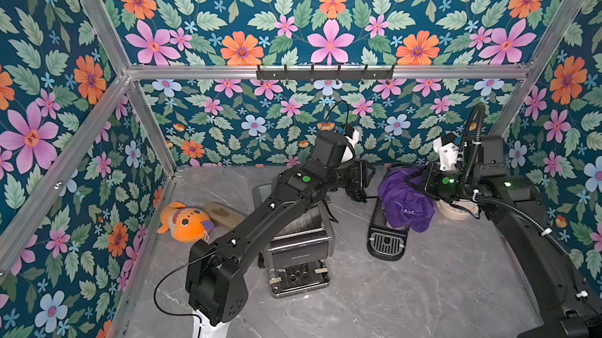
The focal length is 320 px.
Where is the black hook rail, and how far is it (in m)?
(339, 74), 0.933 m
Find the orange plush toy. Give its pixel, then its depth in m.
(189, 225), 0.956 m
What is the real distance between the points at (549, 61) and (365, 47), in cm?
52.3
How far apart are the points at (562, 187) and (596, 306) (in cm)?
56.5
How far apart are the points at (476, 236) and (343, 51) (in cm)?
71.5
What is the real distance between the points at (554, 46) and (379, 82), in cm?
47.0
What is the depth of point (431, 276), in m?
0.951
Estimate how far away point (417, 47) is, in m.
0.912
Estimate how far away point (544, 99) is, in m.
0.927
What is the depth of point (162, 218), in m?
1.027
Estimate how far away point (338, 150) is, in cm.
64.0
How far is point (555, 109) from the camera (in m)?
0.885
